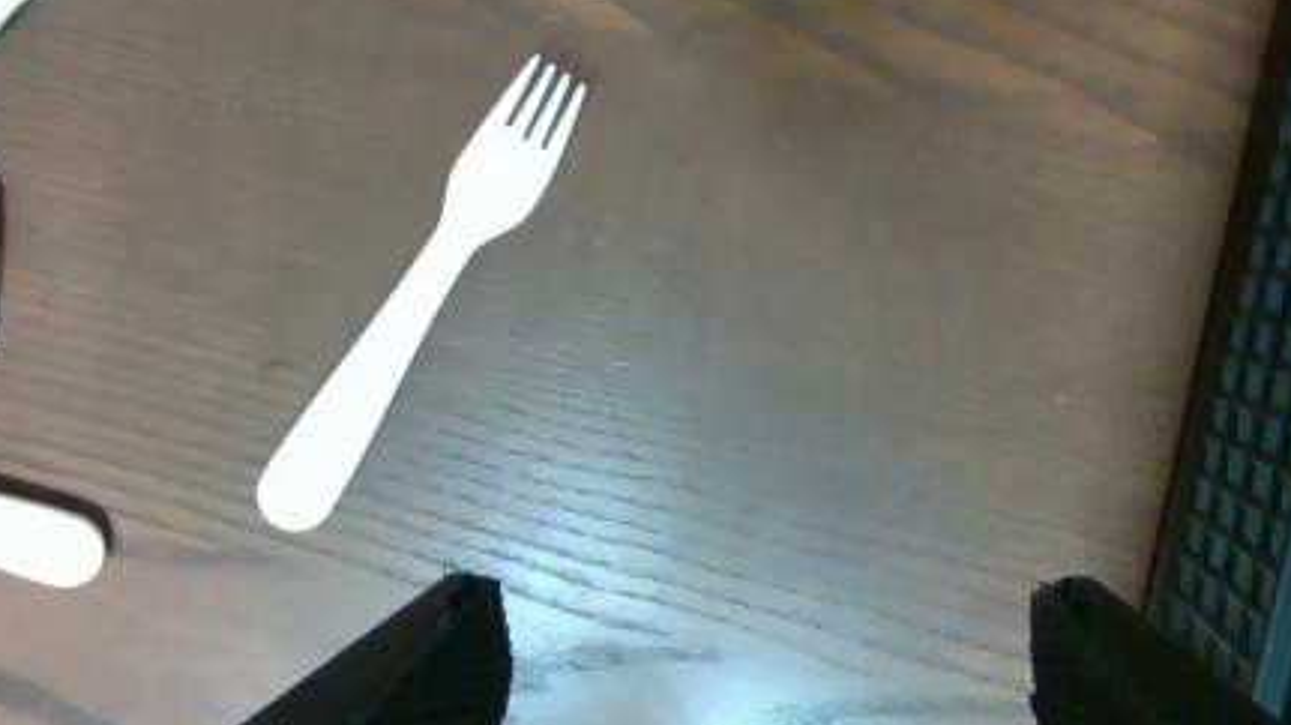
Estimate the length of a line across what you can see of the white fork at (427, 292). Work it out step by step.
Real size ~ 16.2 cm
Edges: (282, 526), (564, 73)
Size in pixels = sqrt((564 - 282)**2 + (526 - 73)**2) = 534 px
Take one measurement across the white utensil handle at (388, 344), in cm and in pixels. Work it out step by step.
Real size ~ 10.3 cm
Edges: (275, 525), (453, 241)
Size in pixels = sqrt((453 - 275)**2 + (525 - 241)**2) = 335 px
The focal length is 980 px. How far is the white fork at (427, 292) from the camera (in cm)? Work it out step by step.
Distance = focal length * real size / size in pixels = 980 * 16.2 / 534 = 29.7 cm
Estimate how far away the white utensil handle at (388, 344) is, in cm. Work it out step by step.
Distance = focal length * real size / size in pixels = 980 * 10.3 / 335 = 30.1 cm
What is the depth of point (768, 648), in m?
0.307
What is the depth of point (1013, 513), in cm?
30.8
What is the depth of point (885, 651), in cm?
30.9
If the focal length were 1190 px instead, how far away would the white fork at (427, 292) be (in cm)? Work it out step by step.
Distance = focal length * real size / size in pixels = 1190 * 16.2 / 534 = 36.1 cm
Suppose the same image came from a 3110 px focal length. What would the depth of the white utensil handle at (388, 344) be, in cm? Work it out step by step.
Distance = focal length * real size / size in pixels = 3110 * 10.3 / 335 = 95.6 cm
